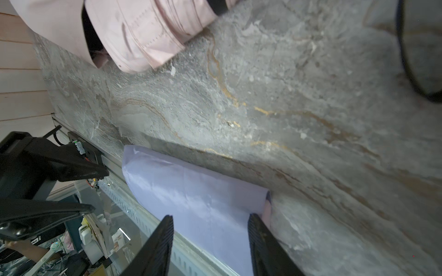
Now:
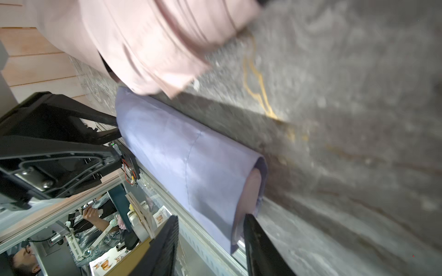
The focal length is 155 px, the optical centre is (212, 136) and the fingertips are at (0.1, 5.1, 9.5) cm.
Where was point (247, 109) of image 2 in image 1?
[209, 88]
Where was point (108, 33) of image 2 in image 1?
[110, 14]
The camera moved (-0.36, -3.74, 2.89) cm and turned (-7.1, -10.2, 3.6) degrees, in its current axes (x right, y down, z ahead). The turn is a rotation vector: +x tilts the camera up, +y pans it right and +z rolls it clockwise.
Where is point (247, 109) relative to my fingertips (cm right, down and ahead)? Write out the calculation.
Same point in image 1: (209, 88)
Lens distortion: small
With the camera's turn undone = (209, 88) rotated by (7.1, 10.2, -3.6) degrees = (234, 65)
Parallax in y = 65 − 109 = -44 px
Pixels from centre = 65 − 136 = -71 px
Depth = (focal length × move down − pixels from centre × move ahead) / parallax = (155 × (-3.74) − (-71) × 2.89) / (-44) = (-579.7 − (-205.19)) / (-44) = -374.51 / (-44) = 8.5 cm
Right of the camera = (x − centre x) × depth / focal length = (247 − 212) × 8.5 / 155 = 1.9 cm
Down from the camera = (y − centre y) × depth / focal length = (109 − 136) × 8.5 / 155 = -1.5 cm
Offset = (right, down, depth) − fingertips = (1.9, -1.5, 8.5) − (0.1, 5.1, 9.5) = (1.8, -6.6, -1.0) cm
Is that point where the fingertips would close? no
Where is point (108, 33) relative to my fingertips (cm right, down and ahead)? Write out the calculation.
Same point in image 1: (110, 14)
Lens distortion: small, but non-square pixels can throw off triangulation
Depth by eye ≈ 7.9 cm
Right of the camera ≈ -5.3 cm
Down from the camera ≈ -4.9 cm
Offset = (right, down, depth) − fingertips = (-5.3, -4.9, 7.9) − (0.1, 5.1, 9.5) = (-5.4, -10.0, -1.6) cm
Is that point where the fingertips would close? no
